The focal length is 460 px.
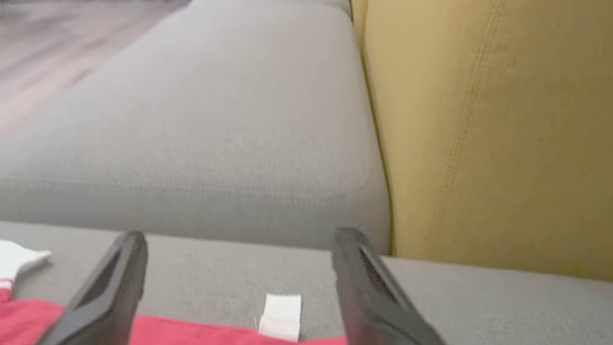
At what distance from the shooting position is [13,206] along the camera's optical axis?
0.541 meters

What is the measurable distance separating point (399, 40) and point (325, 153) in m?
0.223

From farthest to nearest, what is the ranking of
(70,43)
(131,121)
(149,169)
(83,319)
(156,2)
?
1. (156,2)
2. (70,43)
3. (131,121)
4. (149,169)
5. (83,319)

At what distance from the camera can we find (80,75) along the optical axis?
1947 millimetres

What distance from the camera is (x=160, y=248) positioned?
15.29 inches

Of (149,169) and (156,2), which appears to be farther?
(156,2)

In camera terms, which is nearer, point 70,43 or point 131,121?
point 131,121

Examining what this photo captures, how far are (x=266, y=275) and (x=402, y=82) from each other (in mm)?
365

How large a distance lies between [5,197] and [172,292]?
363 millimetres

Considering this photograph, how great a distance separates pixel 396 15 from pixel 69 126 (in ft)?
1.720

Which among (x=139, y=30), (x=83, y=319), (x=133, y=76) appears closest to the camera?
(x=83, y=319)

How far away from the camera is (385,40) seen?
0.857m

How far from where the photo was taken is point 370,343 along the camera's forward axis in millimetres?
85

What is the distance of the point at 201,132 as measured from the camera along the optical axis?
61.0cm

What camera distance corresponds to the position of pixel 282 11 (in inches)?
51.54

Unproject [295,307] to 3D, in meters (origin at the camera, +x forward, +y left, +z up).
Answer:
(0.324, 0.008, -0.095)

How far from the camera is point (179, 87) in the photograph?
2.401 ft

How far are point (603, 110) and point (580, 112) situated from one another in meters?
0.016

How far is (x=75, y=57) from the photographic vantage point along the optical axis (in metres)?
2.178

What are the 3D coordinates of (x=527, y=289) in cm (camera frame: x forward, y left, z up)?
(38.6, -17.2, -9.3)

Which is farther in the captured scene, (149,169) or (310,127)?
(310,127)

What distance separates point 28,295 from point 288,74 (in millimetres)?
608

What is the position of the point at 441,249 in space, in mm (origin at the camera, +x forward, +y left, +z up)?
(509, -140, -82)
